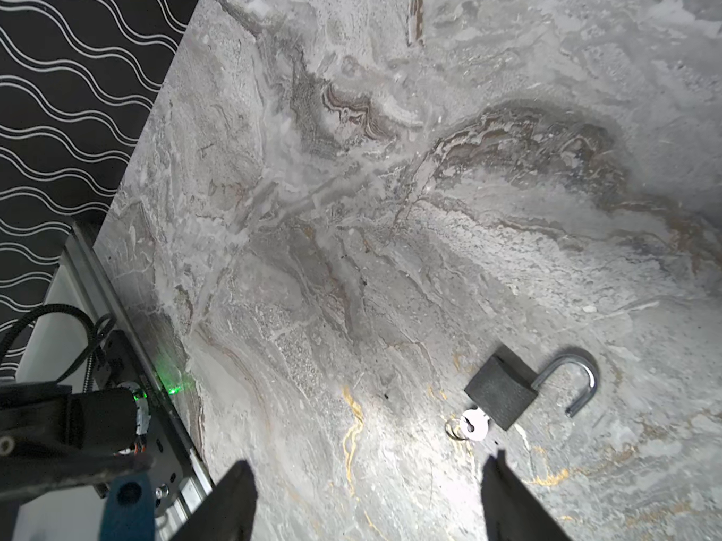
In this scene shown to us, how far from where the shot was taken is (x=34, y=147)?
0.45m

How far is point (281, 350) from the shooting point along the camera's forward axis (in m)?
0.31

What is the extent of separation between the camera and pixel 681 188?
0.18 meters

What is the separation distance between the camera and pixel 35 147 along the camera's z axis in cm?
45.2

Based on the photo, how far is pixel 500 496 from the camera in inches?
3.17

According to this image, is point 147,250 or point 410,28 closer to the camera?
point 410,28

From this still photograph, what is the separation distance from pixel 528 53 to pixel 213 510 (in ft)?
0.88

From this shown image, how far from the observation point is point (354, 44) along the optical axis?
29.8 centimetres

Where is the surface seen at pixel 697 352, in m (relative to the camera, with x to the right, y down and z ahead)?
(0.165, 0.038, 0.171)

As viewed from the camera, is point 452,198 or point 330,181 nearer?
point 452,198

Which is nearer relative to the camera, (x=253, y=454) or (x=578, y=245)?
(x=578, y=245)

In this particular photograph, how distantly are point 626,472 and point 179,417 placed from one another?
1.247 ft

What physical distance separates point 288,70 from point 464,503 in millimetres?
357

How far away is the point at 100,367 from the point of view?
435mm

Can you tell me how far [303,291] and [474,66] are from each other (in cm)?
20.2

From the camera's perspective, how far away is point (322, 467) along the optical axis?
0.902ft

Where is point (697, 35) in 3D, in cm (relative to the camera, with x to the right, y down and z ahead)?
(17.4, -11.3, 18.3)
